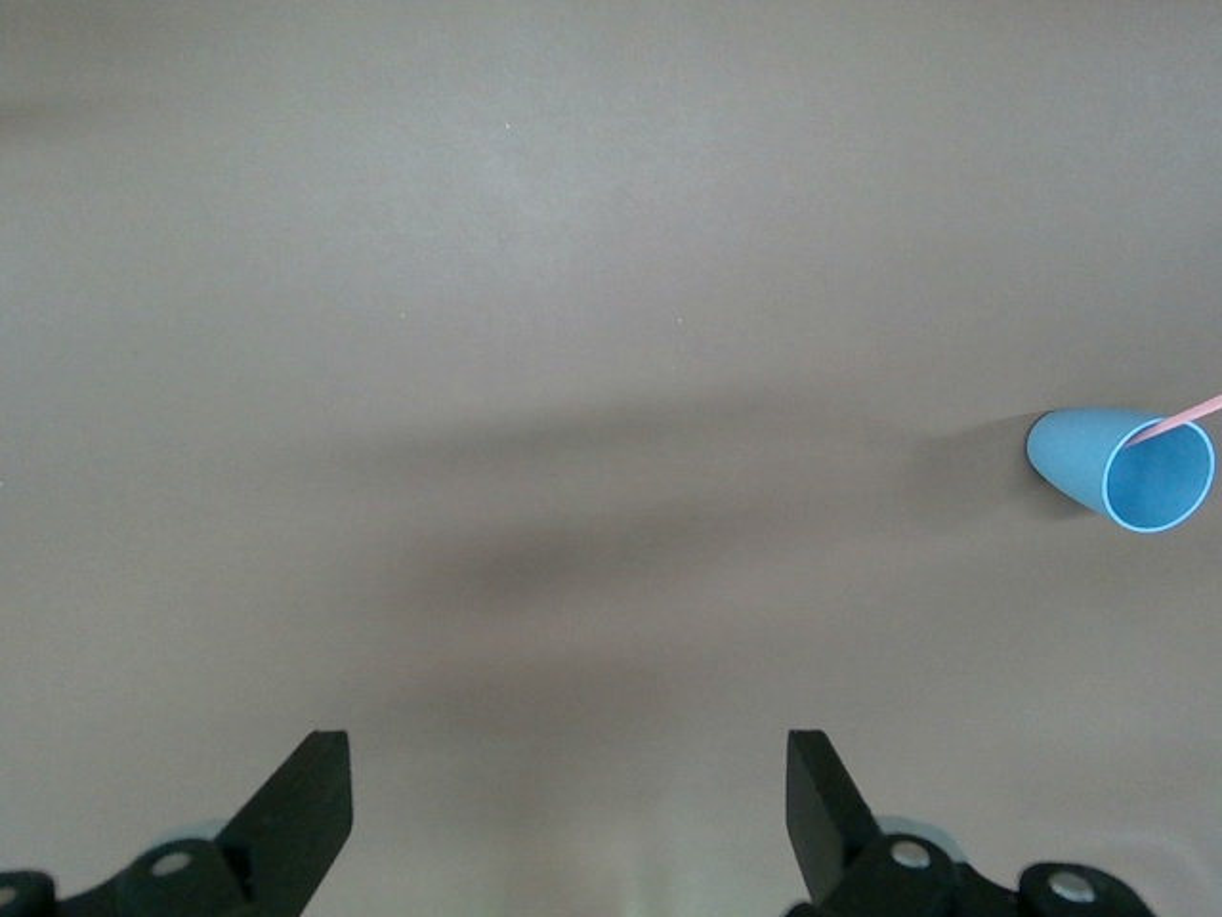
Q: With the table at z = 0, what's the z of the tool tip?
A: I'd estimate 38.8 cm.
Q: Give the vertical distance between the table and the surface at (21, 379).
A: Its height is 0.0 cm.
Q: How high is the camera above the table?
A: The camera is at 52.9 cm.
